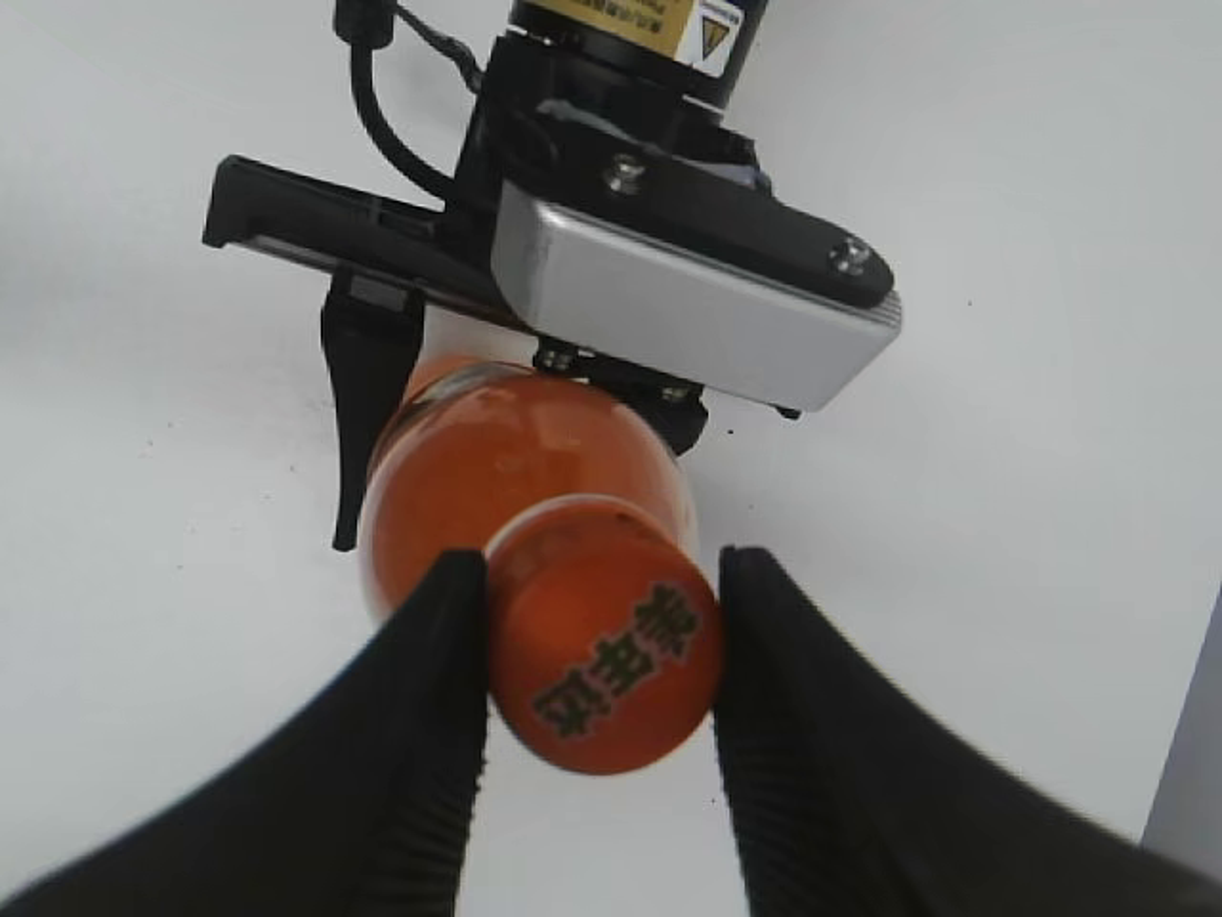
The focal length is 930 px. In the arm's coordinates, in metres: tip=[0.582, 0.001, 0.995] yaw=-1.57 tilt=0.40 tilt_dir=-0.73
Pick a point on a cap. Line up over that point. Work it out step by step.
Cap: pixel (606, 642)
Going straight down, the gripper lands at: (606, 622)
Offset right in the picture ≈ -0.003 m
Offset up in the picture ≈ 0.002 m
Picture right, in the arm's axes = (cos(yaw), sin(yaw)) = (cos(-1.57), sin(-1.57)) = (0.001, -1.000)
Picture up, in the arm's axes = (-sin(yaw), cos(yaw)) = (1.000, 0.001)
Move = offset right × picture right + offset up × picture up = -0.003 × (0.001, -1.000) + 0.002 × (1.000, 0.001) = (0.002, 0.003) m
New position = tip + move = (0.582, 0.001) + (0.002, 0.003) = (0.584, 0.004) m
Distance to move = √(0.002² + 0.003²) = 0.004 m
Already lined up (within 0.02 m)? 0.004 < 0.02, so yes
